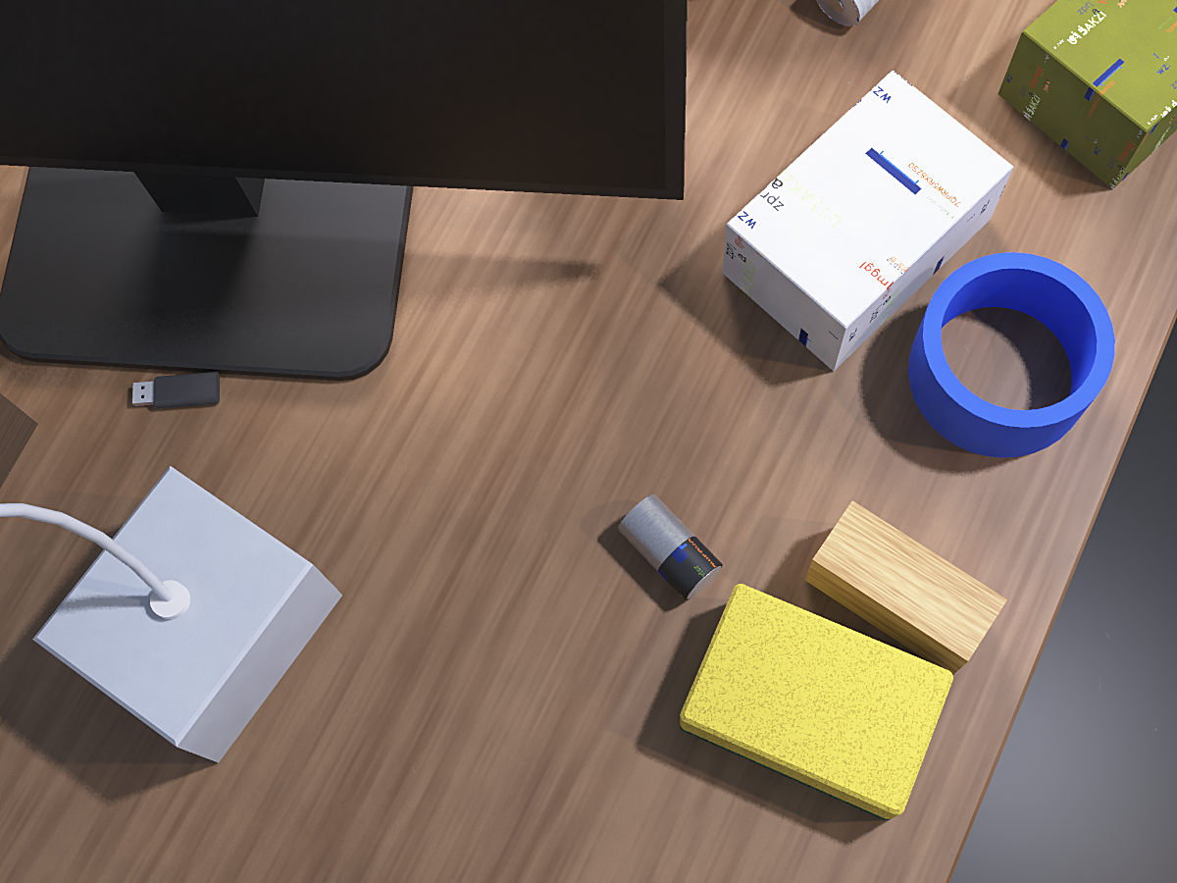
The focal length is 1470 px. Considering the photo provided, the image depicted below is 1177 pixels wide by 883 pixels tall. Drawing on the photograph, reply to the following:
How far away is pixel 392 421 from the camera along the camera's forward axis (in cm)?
78.2

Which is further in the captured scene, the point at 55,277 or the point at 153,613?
the point at 55,277

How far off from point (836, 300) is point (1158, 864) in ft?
3.547

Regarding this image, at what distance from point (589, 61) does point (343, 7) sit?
10.4 cm

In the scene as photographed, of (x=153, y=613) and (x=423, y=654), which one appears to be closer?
(x=153, y=613)

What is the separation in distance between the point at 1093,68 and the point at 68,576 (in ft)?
1.943

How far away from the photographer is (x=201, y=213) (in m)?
0.816

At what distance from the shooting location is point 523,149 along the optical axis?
0.698 m

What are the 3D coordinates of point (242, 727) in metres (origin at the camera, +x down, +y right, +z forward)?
(0.142, -0.172, 0.730)

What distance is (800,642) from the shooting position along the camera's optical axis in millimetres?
696

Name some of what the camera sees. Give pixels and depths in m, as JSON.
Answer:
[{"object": "plug", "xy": [178, 390], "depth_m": 0.786}, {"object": "block", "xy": [904, 589], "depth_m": 0.696}]

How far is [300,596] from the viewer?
69.8cm

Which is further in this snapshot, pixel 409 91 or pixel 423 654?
pixel 423 654

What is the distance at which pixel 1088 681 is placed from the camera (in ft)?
5.289

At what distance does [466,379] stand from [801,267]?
0.617 feet

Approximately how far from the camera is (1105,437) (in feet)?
2.489

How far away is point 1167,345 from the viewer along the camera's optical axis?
1.731 m

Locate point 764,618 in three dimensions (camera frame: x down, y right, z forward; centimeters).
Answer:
(8.4, 8.4, 70.0)
